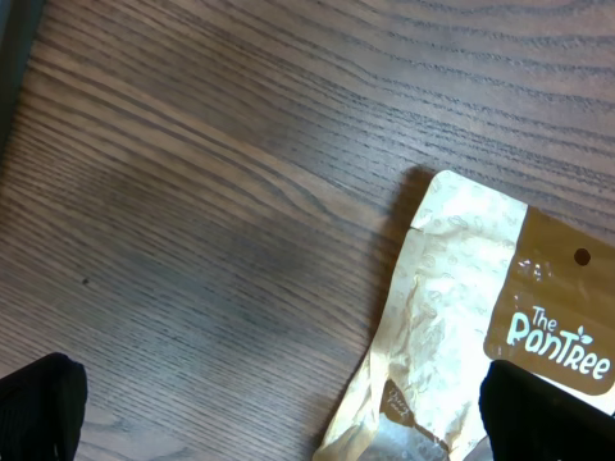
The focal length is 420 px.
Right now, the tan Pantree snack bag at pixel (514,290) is 12.6 centimeters from the gripper tips.
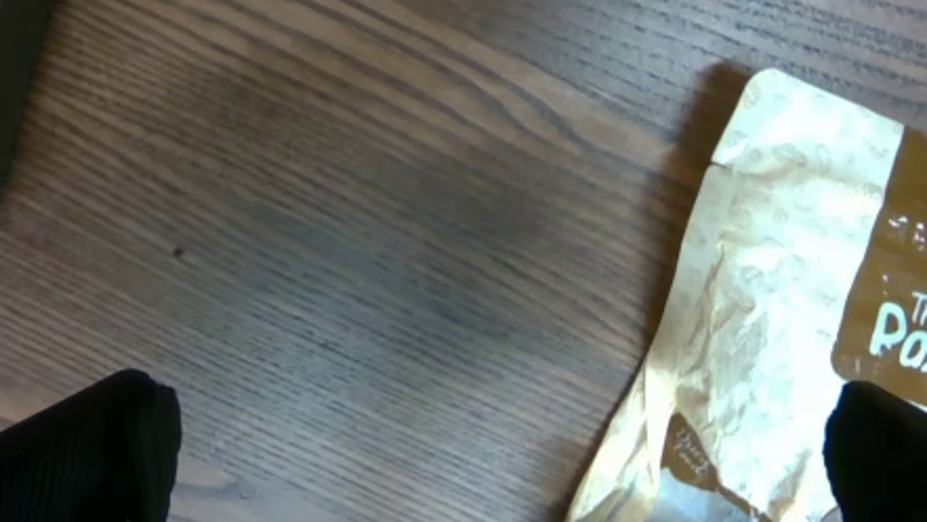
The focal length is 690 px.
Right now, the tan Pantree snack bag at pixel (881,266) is 12.6 centimeters from the gripper tips.
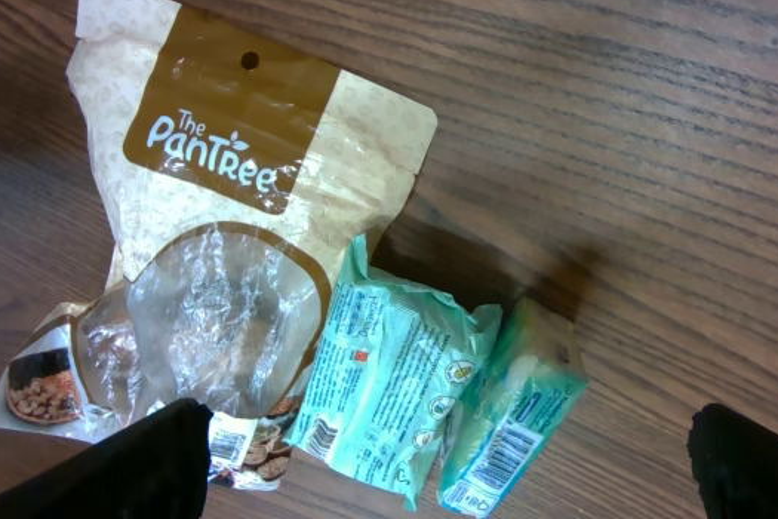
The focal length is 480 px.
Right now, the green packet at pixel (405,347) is 10.7 centimeters from the gripper tips.
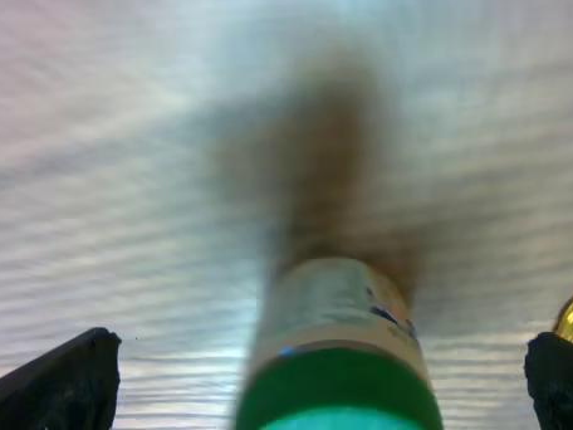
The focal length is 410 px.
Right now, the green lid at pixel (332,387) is 1.5 centimeters from the gripper tips.
